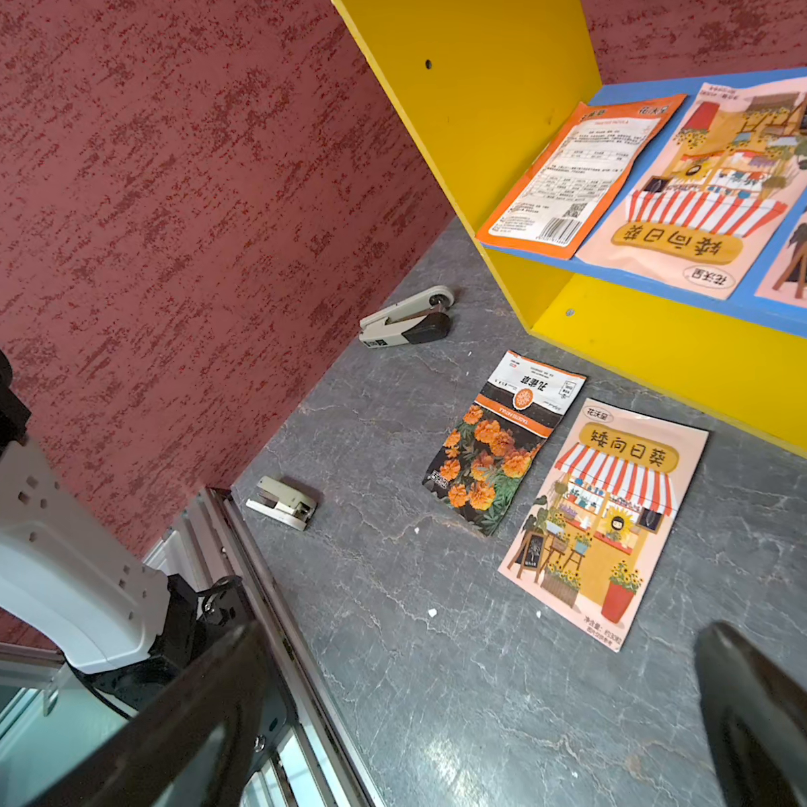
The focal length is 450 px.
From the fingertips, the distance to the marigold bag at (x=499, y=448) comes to 36.9 cm.
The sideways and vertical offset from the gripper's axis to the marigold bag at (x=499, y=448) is 2.5 cm right and 16.5 cm down.
